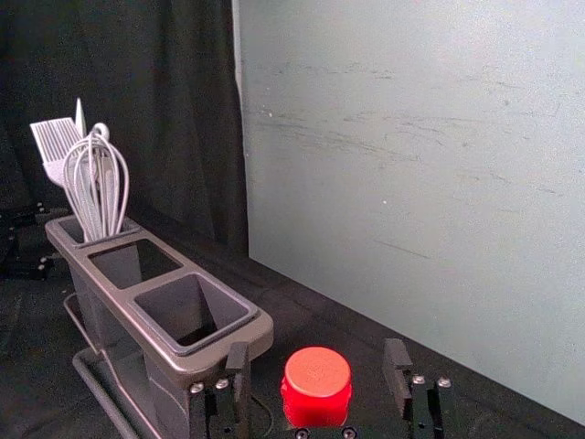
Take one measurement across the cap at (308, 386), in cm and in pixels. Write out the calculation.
Actual size ≈ 3.2 cm
Opposite edges: (280, 387), (352, 386)
Size in the image = √((352 − 280)² + (387 − 386)²) = 72 px
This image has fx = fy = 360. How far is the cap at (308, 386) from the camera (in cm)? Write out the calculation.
Distance = focal length × actual size ÷ size in the image = 360 × 3.2 ÷ 72 = 16.0 cm
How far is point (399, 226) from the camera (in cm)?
72.6
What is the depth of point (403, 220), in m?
0.716
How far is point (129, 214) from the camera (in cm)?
74.3
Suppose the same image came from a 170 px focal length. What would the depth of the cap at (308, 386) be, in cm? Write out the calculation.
Distance = focal length × actual size ÷ size in the image = 170 × 3.2 ÷ 72 = 7.6 cm
